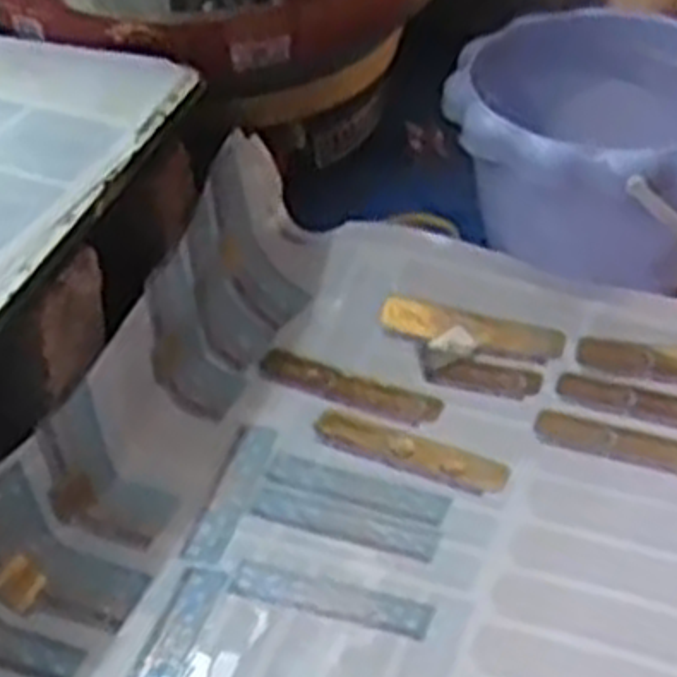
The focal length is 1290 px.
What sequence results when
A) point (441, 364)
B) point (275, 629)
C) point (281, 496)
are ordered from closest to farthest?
1. point (275, 629)
2. point (281, 496)
3. point (441, 364)

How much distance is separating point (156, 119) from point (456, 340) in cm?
18.6

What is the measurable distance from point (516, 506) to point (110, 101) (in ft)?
0.819

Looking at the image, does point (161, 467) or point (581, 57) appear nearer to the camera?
point (161, 467)

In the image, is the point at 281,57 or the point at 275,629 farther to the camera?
the point at 281,57

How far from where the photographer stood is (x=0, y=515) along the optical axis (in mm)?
518

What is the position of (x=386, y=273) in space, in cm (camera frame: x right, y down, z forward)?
(2.5, -3.3, 66.1)

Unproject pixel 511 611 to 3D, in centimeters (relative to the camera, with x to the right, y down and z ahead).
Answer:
(7.0, 11.1, 51.4)

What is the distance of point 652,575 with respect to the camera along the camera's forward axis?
529 mm

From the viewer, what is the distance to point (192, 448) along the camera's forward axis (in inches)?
23.35

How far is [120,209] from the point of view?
0.536 metres

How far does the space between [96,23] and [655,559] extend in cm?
34.3

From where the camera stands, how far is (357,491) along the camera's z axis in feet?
1.874

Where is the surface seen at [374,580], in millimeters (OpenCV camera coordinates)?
(15, 101, 530)

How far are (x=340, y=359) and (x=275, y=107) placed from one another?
135 millimetres

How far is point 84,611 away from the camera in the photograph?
52.1cm

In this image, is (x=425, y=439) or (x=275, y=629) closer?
(x=275, y=629)

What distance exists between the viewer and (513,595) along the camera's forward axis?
520 mm

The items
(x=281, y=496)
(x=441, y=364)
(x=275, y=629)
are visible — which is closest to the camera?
(x=275, y=629)

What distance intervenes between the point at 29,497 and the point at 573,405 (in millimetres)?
252

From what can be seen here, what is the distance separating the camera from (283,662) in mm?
494

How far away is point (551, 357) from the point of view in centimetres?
63.6

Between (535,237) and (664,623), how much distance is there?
0.221 m
